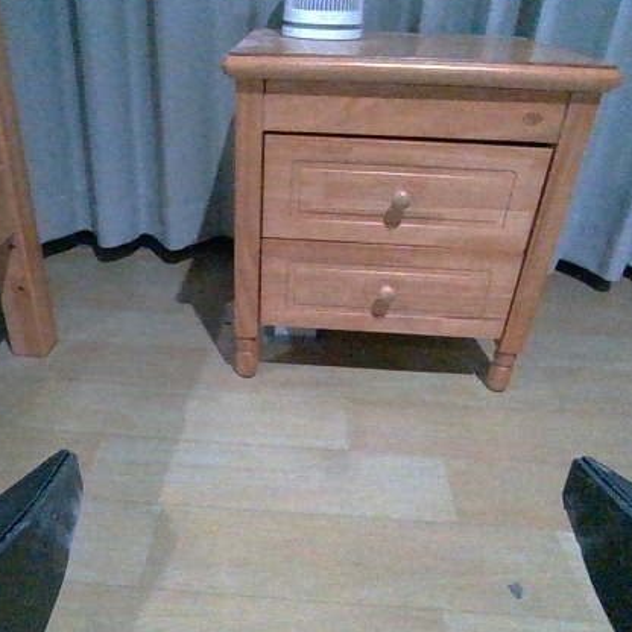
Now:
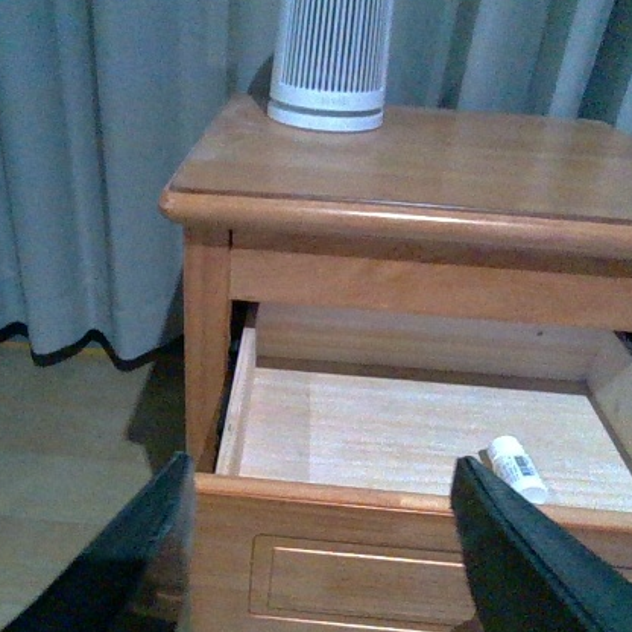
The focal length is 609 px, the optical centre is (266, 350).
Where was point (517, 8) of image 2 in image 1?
out of view
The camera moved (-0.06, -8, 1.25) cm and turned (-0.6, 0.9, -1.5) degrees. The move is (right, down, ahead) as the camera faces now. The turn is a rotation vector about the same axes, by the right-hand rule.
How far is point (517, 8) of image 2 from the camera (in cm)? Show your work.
Match in image 1: out of view, so can't triangulate
Estimated depth ≈ 70.8 cm
